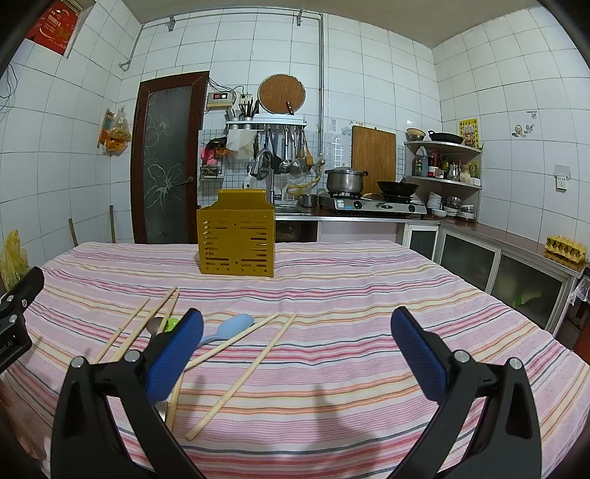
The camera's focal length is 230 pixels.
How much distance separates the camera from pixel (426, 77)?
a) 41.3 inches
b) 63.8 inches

b

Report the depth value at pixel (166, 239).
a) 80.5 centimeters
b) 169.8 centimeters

b

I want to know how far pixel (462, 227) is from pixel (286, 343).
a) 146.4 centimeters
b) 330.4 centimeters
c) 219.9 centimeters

a

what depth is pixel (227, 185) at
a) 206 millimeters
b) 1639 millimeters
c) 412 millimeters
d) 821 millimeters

b

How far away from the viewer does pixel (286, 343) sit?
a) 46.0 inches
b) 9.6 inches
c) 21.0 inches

b

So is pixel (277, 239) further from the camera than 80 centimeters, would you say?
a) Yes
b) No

a

